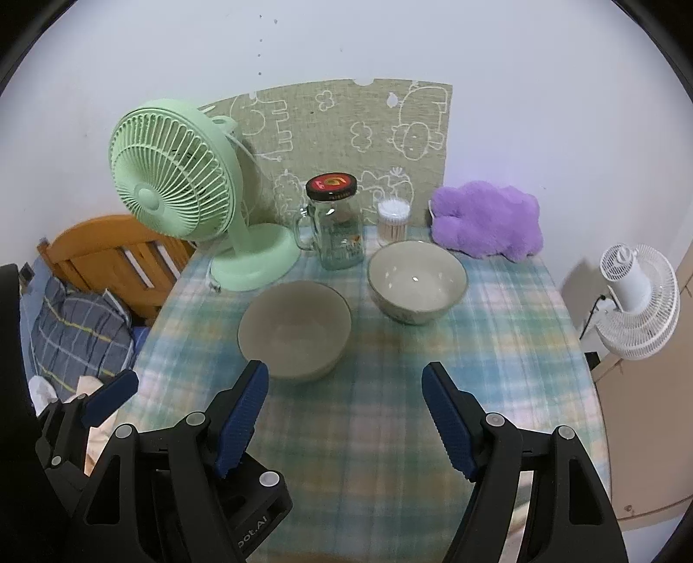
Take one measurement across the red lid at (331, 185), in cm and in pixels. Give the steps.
Physical size ~ 7.1 cm
Opposite edges: (305, 187), (357, 185)
Size in pixels = sqrt((357 - 305)**2 + (187 - 185)**2) = 52 px
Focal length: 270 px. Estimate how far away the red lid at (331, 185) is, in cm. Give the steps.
Distance from the camera = focal length * physical size / size in pixels = 270 * 7.1 / 52 = 36.9 cm
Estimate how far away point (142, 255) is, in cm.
58.6
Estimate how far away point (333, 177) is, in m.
0.362
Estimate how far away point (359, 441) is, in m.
0.261
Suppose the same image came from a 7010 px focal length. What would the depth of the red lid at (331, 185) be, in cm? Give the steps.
Distance from the camera = focal length * physical size / size in pixels = 7010 * 7.1 / 52 = 957.1 cm
